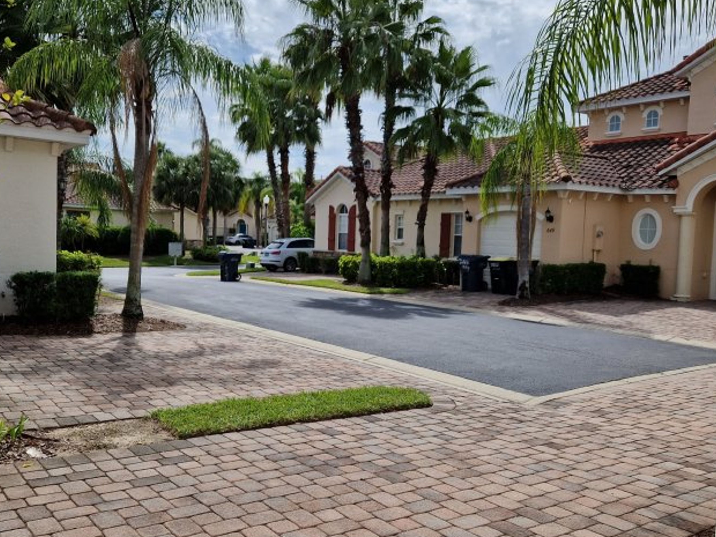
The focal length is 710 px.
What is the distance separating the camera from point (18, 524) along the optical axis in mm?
4074

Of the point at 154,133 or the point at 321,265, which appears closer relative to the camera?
the point at 154,133

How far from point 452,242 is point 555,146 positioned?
21843mm

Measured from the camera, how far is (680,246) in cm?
2131

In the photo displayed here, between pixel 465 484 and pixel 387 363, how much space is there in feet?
16.2

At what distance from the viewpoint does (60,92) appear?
16720 mm

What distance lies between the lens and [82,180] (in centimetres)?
2499

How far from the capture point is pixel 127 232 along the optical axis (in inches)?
1817

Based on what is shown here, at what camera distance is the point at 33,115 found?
1176cm

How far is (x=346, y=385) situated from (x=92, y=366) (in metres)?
3.21

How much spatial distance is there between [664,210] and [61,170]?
1802cm

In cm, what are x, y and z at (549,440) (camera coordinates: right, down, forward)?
(171, 154, 644)

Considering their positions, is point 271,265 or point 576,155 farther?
point 271,265

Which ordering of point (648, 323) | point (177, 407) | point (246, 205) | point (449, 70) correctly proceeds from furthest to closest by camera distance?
point (246, 205) → point (449, 70) → point (648, 323) → point (177, 407)

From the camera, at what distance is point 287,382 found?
331 inches

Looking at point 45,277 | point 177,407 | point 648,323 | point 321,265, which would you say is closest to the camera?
point 177,407

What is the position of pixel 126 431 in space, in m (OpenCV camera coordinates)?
(-2.00, 1.41, 6.04)

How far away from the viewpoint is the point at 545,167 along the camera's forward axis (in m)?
7.94

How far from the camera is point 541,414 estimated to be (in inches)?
292

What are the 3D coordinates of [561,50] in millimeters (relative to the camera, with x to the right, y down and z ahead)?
(1543, -1664, 5470)

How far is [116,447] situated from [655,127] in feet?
81.4

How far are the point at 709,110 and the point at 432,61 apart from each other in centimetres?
892
